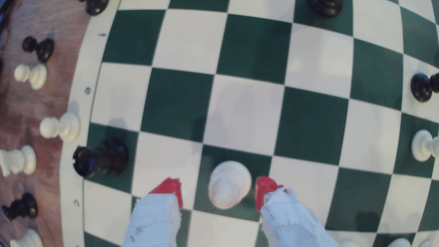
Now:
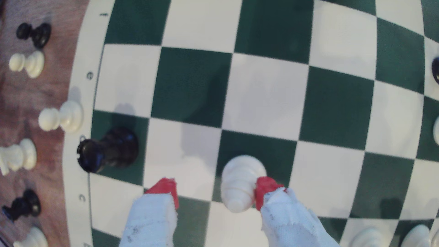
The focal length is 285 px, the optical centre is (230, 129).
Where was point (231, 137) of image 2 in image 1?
[211, 151]
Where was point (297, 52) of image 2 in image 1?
[274, 73]
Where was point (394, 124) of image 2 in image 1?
[370, 140]
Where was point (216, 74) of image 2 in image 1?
[200, 94]
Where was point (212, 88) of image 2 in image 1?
[195, 106]
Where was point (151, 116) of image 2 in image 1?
[141, 130]
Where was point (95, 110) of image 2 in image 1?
[91, 123]
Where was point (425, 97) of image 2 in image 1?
[403, 114]
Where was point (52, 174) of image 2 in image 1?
[50, 180]
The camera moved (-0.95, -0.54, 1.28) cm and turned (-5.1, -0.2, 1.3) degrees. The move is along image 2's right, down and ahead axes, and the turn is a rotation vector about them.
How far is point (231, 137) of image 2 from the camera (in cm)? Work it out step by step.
Same point in image 1: (211, 151)
Lens distortion: small
With the camera's turn undone = (211, 151) rotated by (5.1, 0.2, -1.3) degrees = (212, 126)
Parallax in x = 212 - 231 = -19 px
Pixels from centre = 212 - 230 = -18 px
Depth = (focal length * move right - pixels from centre * move ahead) / parallax = (285 * (-0.95) - (-18) * 1.28) / (-19) = (-270.75 - (-23.04)) / (-19) = -247.71 / (-19) = 13.0 cm
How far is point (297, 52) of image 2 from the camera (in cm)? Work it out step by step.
Same point in image 1: (274, 73)
Lens distortion: too large to triangulate
Estimated depth ~ 12.9 cm
